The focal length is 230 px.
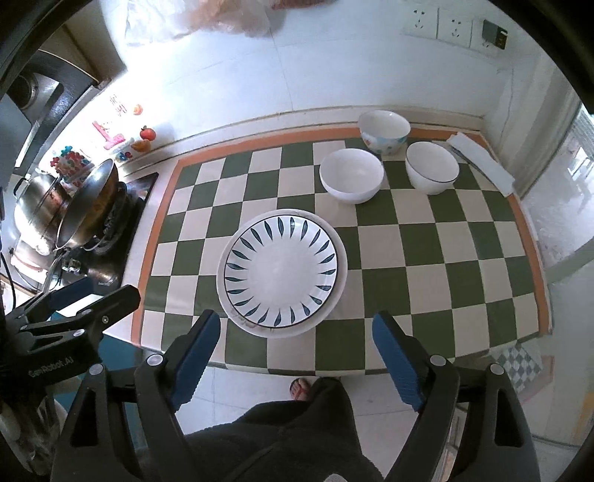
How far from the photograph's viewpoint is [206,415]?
979 millimetres

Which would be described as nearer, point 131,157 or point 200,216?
point 200,216

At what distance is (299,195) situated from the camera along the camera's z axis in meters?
0.451

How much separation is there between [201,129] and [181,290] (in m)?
0.456

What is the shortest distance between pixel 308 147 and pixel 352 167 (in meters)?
0.142

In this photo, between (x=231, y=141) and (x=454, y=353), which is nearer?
(x=454, y=353)

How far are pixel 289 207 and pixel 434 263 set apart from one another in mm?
291

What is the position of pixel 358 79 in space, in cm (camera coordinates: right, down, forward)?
(14.5, -40.3, 41.0)

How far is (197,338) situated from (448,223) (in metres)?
0.444

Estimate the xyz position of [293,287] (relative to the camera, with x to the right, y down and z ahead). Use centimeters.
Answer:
(-0.4, 5.6, 35.5)

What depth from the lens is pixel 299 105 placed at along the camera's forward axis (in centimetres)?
49.6

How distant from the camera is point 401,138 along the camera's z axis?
388 millimetres

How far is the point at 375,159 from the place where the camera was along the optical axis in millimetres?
385

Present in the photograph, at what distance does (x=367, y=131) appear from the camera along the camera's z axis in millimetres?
436

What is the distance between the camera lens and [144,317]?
0.409 meters

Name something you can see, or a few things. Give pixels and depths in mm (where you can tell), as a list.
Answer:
- folded white cloth (481, 163): 386 mm
- steel pot (35, 208)
- dark-rimmed white bowl (431, 171): 402 mm
- wok (87, 208)
- plain white bowl (350, 180): 421 mm
- patterned bowl (385, 132): 443 mm

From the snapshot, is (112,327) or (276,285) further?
(112,327)

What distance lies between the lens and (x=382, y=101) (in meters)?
0.460
